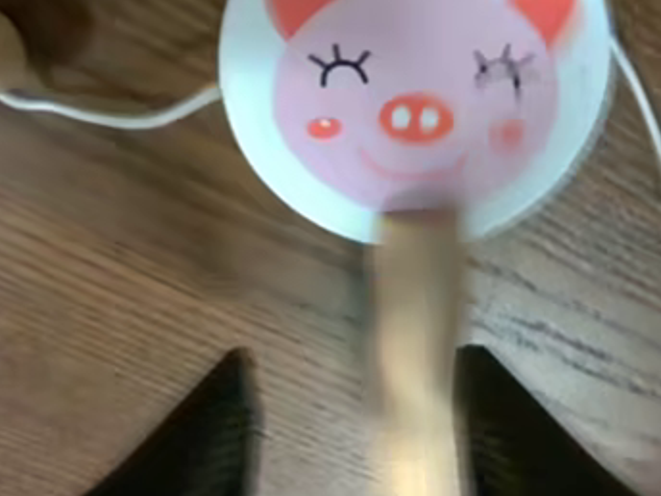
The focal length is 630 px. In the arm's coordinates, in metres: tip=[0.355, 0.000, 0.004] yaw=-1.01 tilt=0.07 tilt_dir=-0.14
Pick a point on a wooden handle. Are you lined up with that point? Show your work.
Wooden handle: pixel (419, 254)
Spot straight below the gripper: (355, 323)
Gap right in the image ≈ 0.009 m
Gap up in the image ≈ 0.022 m
Image right, in the arm's axes = (cos(yaw), sin(yaw)) = (cos(-1.01), sin(-1.01)) = (0.532, -0.847)
Image up, in the arm's axes = (-sin(yaw), cos(yaw)) = (0.847, 0.532)
Move = gap right * image right + gap up * image up = 0.009 * (0.532, -0.847) + 0.022 * (0.847, 0.532) = (0.023, 0.004) m
New position = tip + move = (0.355, 0.000) + (0.023, 0.004) = (0.378, 0.004) m
Length of the move = sqrt(0.023^2 + 0.004^2) = 0.023 m
Lined up (within 0.02 m)? 0.023 >= 0.02, so no
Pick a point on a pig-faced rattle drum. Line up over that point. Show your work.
Pig-faced rattle drum: pixel (419, 45)
Spot straight below the gripper: (355, 323)
Gap right in the image ≈ 0.007 m
Gap up in the image ≈ 0.052 m
Image right, in the arm's axes = (cos(yaw), sin(yaw)) = (cos(-1.01), sin(-1.01)) = (0.532, -0.847)
Image up, in the arm's axes = (-sin(yaw), cos(yaw)) = (0.847, 0.532)
Move = gap right * image right + gap up * image up = 0.007 * (0.532, -0.847) + 0.052 * (0.847, 0.532) = (0.048, 0.022) m
New position = tip + move = (0.355, 0.000) + (0.048, 0.022) = (0.403, 0.022) m
Length of the move = sqrt(0.048^2 + 0.022^2) = 0.053 m
Already lined up (within 0.02 m)? 0.053 >= 0.02, so no
